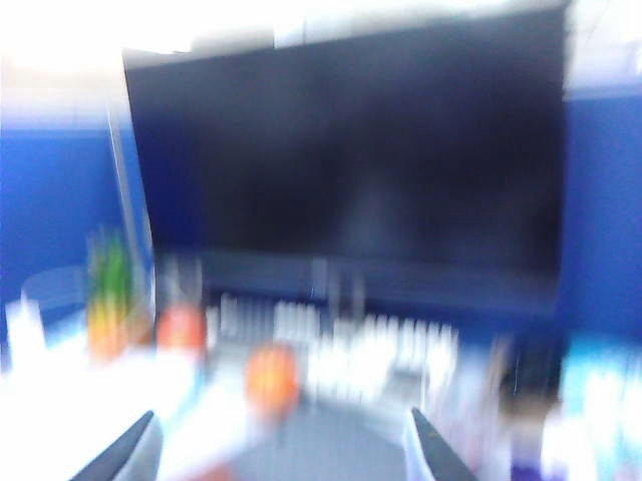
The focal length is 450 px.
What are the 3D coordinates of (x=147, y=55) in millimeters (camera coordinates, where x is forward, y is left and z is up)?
(678, 264, 272)

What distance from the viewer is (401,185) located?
0.57m

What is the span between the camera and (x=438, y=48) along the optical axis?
0.51m

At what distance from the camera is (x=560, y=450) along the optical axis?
1.391 feet

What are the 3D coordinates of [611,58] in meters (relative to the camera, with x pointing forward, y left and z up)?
(0.561, -0.349, 0.222)

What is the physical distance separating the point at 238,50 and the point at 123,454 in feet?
2.00

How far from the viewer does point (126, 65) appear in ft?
2.30

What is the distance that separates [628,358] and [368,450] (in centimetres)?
35.5

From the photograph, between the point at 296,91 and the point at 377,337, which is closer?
the point at 296,91

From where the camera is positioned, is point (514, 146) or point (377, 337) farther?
point (377, 337)

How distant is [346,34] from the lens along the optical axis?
55.2 cm

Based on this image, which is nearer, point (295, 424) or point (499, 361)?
point (295, 424)

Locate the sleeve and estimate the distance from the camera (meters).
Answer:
(331, 441), 0.503 meters

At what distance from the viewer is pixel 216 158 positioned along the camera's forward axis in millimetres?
678

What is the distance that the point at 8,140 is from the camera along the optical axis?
77.0 cm

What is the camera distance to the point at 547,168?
1.652 feet

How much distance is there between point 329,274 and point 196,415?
26.2cm

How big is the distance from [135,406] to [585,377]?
55.7 cm
